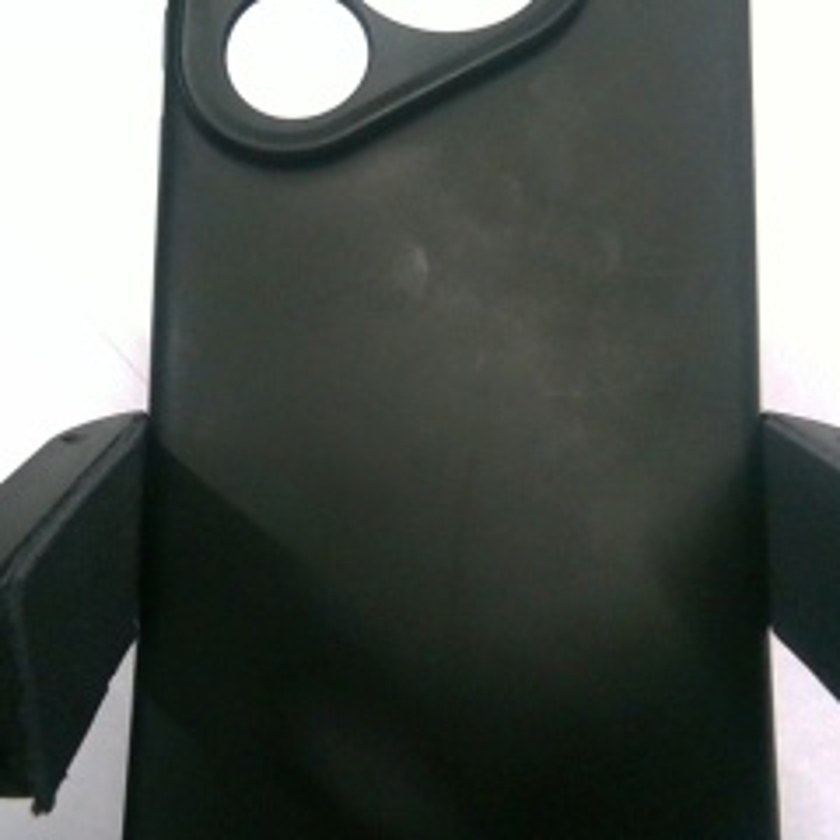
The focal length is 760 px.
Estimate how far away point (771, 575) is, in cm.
8.6
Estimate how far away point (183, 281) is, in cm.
8.6
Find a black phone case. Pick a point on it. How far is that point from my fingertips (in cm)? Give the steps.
Where the fingertips would meet: pixel (436, 477), depth ≈ 11.2 cm
Black phone case: pixel (453, 586), depth ≈ 8.2 cm
Ahead = object depth − fingertip depth = 8.2 − 11.2 = -3.0 cm
Right of the fingertips ≈ -0.1 cm
Down from the fingertips ≈ 1.0 cm
Distance = √(ahead² + right² + down²) = √((-3.0)² + (-0.1)² + 1.0²) = 3.2 cm
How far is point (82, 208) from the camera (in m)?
0.188
